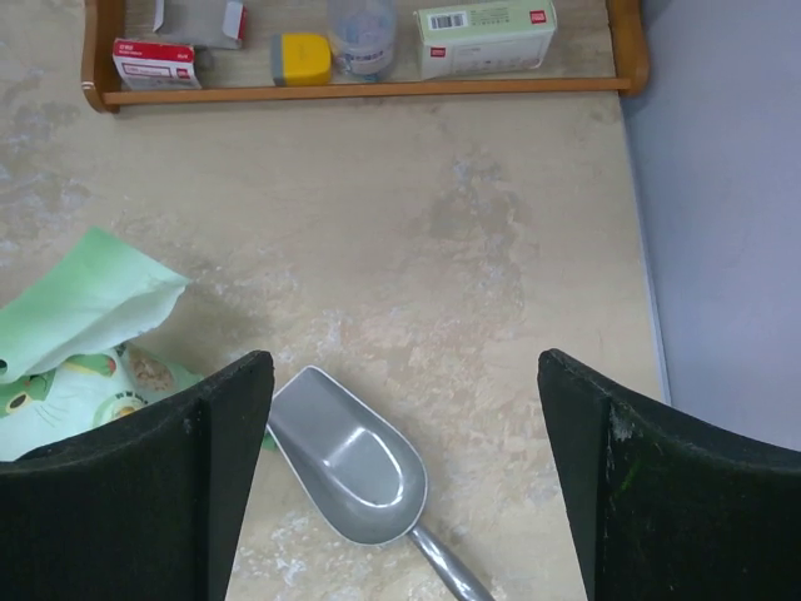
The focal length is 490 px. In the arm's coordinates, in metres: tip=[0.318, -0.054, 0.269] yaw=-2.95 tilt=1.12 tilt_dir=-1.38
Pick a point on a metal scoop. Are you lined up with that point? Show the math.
Metal scoop: pixel (363, 475)
Where the gripper would land, going straight down: (410, 396)
Offset right in the image ≈ -0.037 m
Offset up in the image ≈ -0.061 m
Image right, in the arm's axes = (cos(yaw), sin(yaw)) = (cos(-2.95), sin(-2.95)) = (-0.982, -0.190)
Image up, in the arm's axes = (-sin(yaw), cos(yaw)) = (0.190, -0.982)
Move = offset right * image right + offset up * image up = -0.037 * (-0.982, -0.190) + (-0.061) * (0.190, -0.982) = (0.025, 0.067) m
New position = tip + move = (0.318, -0.054) + (0.025, 0.067) = (0.343, 0.013) m
Length of the move = sqrt(0.025^2 + 0.067^2) = 0.072 m
Lined up (within 0.02 m)? 0.072 >= 0.02, so no
